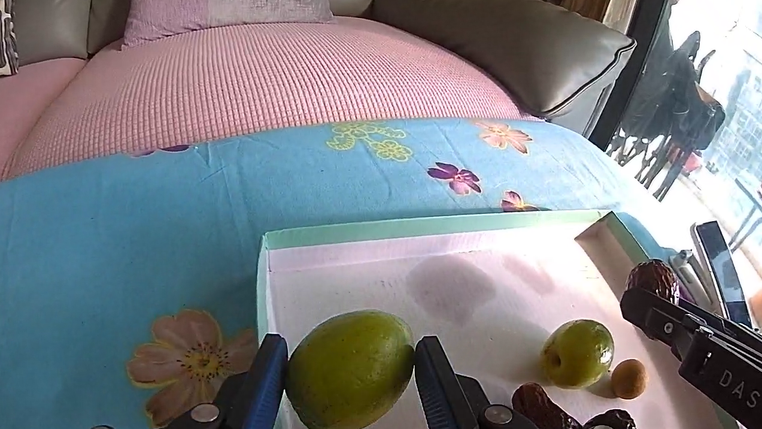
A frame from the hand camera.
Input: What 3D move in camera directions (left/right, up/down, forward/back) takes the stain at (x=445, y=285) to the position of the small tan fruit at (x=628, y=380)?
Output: 0.109 m to the right; 0.056 m down; 0.058 m back
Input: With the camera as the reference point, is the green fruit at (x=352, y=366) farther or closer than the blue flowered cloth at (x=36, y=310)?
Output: Closer
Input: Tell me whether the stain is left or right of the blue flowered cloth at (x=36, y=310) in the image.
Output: Right
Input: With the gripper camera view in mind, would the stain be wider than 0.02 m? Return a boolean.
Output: True
